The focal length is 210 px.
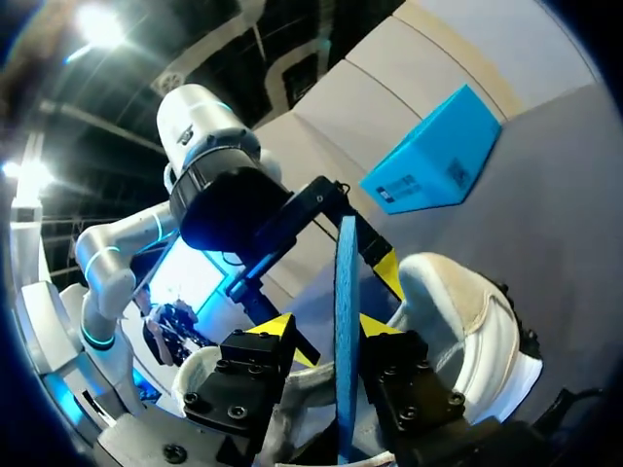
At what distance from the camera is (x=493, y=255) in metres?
0.173

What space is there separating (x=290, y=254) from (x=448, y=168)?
161.3cm

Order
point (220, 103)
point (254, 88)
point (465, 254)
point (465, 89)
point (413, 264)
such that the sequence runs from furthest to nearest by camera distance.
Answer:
point (254, 88)
point (465, 89)
point (465, 254)
point (220, 103)
point (413, 264)

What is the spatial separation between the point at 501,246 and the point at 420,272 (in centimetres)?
17.5

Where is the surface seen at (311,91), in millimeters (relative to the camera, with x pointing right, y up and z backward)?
(-132, 1474, -1665)

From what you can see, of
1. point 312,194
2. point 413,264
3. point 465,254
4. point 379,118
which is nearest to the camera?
point 413,264

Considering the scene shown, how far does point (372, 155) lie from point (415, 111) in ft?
2.092

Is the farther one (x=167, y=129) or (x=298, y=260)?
(x=298, y=260)

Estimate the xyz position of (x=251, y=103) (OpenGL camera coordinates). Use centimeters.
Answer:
(-173.8, 320.8, -384.7)

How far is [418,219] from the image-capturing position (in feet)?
1.408

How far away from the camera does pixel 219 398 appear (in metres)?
0.046

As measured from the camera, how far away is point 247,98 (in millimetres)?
3652

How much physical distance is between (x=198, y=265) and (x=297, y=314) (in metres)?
1.602

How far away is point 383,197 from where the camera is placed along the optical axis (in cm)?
57.3

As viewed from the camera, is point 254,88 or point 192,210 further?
point 254,88

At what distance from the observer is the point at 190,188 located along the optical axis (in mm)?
90

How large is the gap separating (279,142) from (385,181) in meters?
1.473

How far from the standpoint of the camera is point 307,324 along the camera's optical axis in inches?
19.84

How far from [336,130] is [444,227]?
178.8cm

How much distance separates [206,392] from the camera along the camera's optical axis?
4.7 centimetres

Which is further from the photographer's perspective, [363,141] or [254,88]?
[254,88]

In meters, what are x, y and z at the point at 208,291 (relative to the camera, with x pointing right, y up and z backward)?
(-1.162, -0.520, -1.766)

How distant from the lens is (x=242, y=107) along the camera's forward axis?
3763 mm
